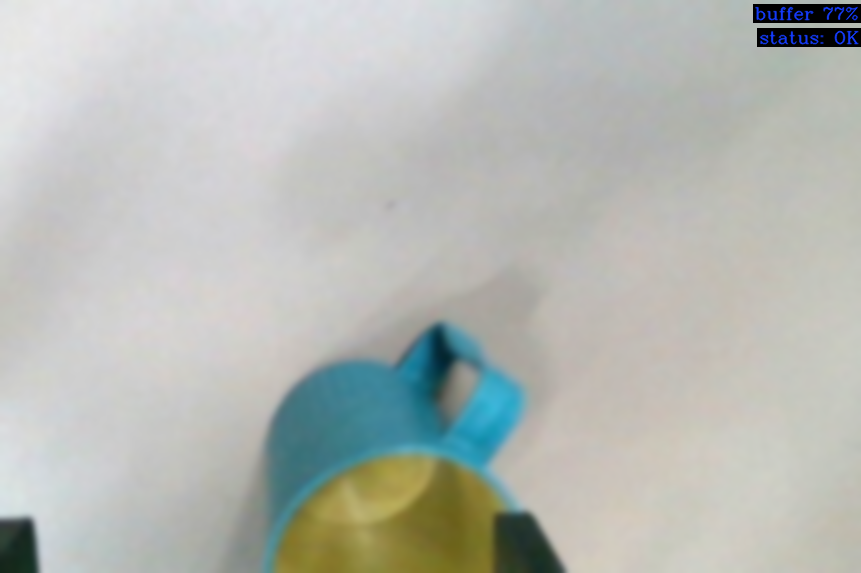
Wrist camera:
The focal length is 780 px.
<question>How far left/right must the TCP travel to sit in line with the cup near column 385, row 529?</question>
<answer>Right by 3.8cm</answer>
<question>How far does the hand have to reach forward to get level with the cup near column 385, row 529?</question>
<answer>Approximately 13.0cm</answer>
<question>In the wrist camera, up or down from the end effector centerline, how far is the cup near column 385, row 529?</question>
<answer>Down by 6.8cm</answer>
